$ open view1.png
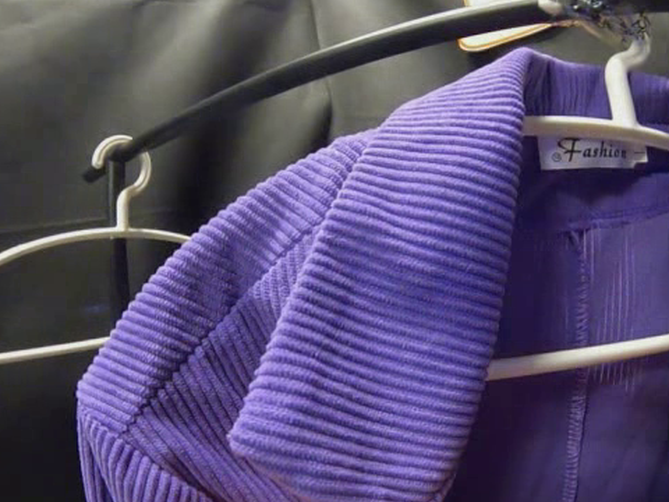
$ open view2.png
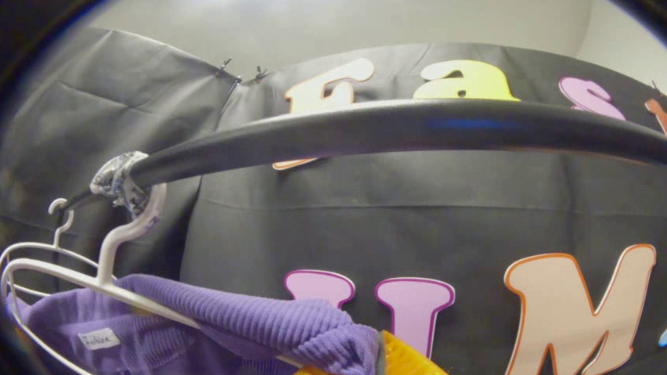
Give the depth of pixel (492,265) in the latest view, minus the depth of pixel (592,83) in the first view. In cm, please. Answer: 15.1 cm
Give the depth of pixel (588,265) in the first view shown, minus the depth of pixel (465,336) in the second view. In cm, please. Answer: -12.4 cm
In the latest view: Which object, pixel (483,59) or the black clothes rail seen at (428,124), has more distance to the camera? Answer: pixel (483,59)
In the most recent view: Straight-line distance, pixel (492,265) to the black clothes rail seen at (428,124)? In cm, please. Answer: ~33.7 cm
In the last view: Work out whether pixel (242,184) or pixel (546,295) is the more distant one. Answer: pixel (242,184)
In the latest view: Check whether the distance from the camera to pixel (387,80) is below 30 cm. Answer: no
